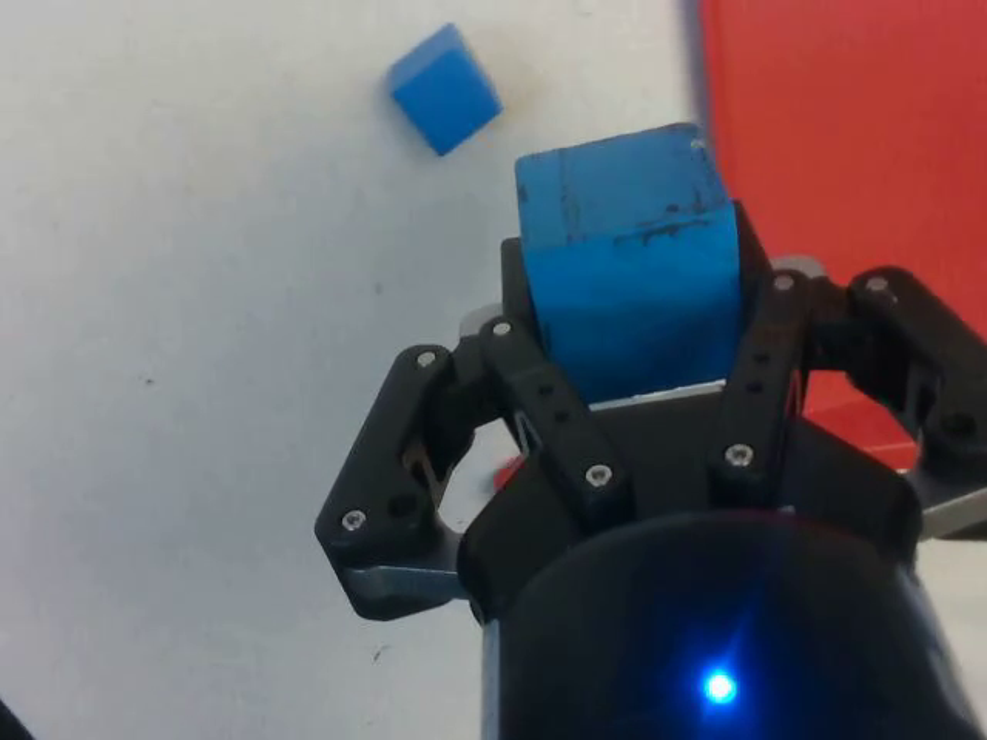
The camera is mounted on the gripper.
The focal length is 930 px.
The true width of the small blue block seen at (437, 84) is 0.030 metres.
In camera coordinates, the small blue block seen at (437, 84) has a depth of 0.330 metres.
